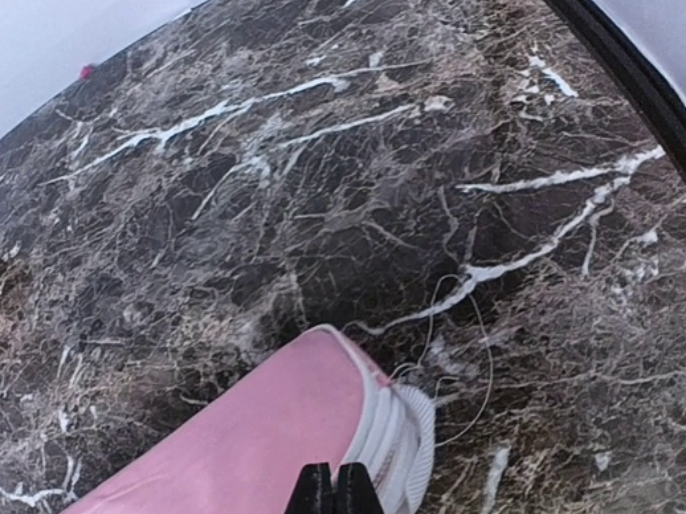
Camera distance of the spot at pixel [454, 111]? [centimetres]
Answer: 24.0 cm
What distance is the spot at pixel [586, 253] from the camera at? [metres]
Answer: 0.193 m
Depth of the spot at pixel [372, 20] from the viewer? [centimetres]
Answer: 28.4 cm
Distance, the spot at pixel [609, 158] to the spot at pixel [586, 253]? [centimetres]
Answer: 5.6 cm
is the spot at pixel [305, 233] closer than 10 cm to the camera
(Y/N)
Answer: N
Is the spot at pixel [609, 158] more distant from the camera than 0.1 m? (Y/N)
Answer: Y
